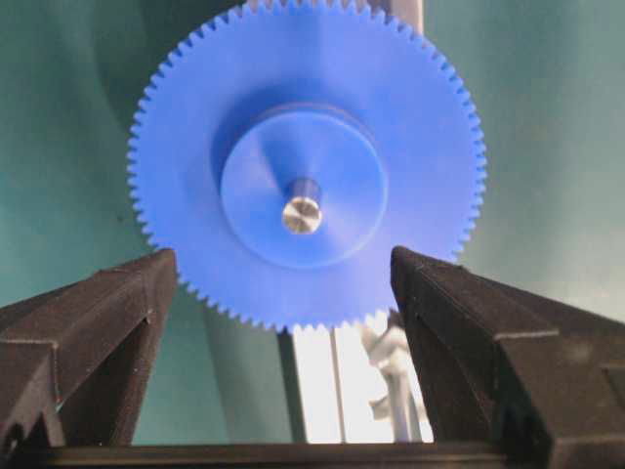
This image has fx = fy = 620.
Q: What's the distance between the short metal pin at (302, 214) and the spot at pixel (392, 133)?
1. 4.4 centimetres 2. 7.8 centimetres
A: 1.
Q: Is the spot at pixel (613, 360) in front of the spot at pixel (392, 133), as seen from the camera?
1. Yes 2. No
A: 1.
Q: quick q: the short metal pin at (302, 214) under 10 centimetres from the cam?
1. Yes 2. No
A: 2.
Q: From the camera, how far is the spot at pixel (225, 431)?
1. 11.8 centimetres 2. 19.9 centimetres 3. 33.5 centimetres
A: 3.
